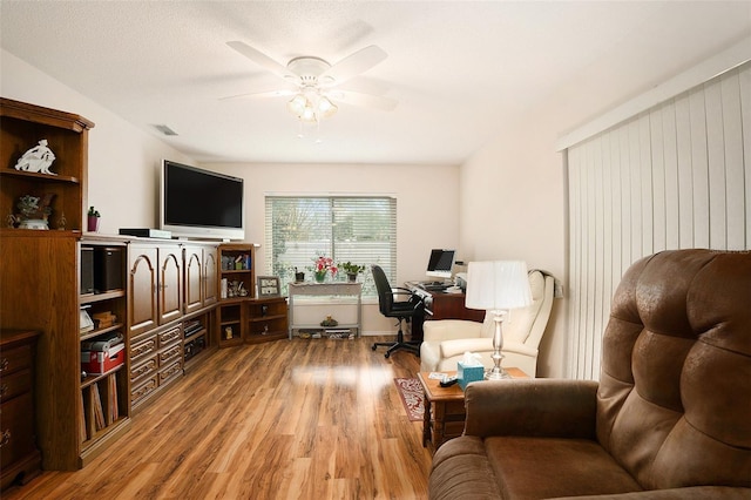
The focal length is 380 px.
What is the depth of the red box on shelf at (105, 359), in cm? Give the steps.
Endpoints: (81, 365), (125, 355)
Physical size ≈ 27.4 cm
Size in the image = √((125 − 81)² + (365 − 355)²) = 45 px
Depth = focal length × physical size / size in the image = 380 × 27.4 / 45 = 231.4 cm
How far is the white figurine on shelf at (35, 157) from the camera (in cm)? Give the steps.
Endpoints: (18, 159), (56, 159)
Physical size ≈ 21.6 cm
Size in the image = 56 − 18 = 38 px
Depth = focal length × physical size / size in the image = 380 × 21.6 / 38 = 216.0 cm
